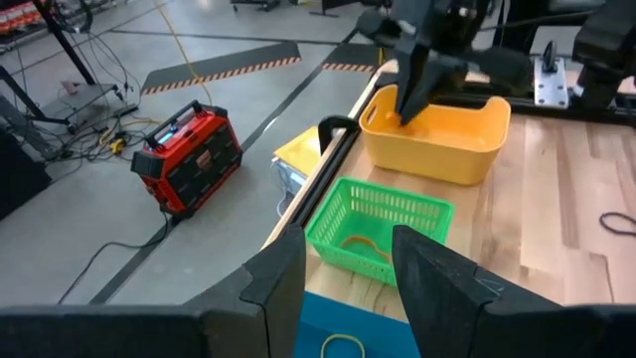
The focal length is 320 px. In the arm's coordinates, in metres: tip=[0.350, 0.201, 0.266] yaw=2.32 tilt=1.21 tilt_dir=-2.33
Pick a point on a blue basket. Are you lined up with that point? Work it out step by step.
Blue basket: at (338, 328)
Spot straight below the gripper: below the picture
Error right in the picture ≈ -0.031 m
Error up in the picture ≈ 0.083 m
Picture right, in the arm's axes = (cos(yaw), sin(yaw)) = (cos(2.32), sin(2.32)) = (-0.681, 0.732)
Picture up, in the arm's axes = (-sin(yaw), cos(yaw)) = (-0.732, -0.681)
Move = error right · picture right + error up · picture up = -0.031 · (-0.681, 0.732) + 0.083 · (-0.732, -0.681) = (-0.040, -0.079) m
New position = tip + move = (0.350, 0.201) + (-0.040, -0.079) = (0.310, 0.122) m
Distance to move = √((-0.040)² + (-0.079)²) = 0.089 m
Lined up (within 0.02 m)? 0.089 ≥ 0.02, so no
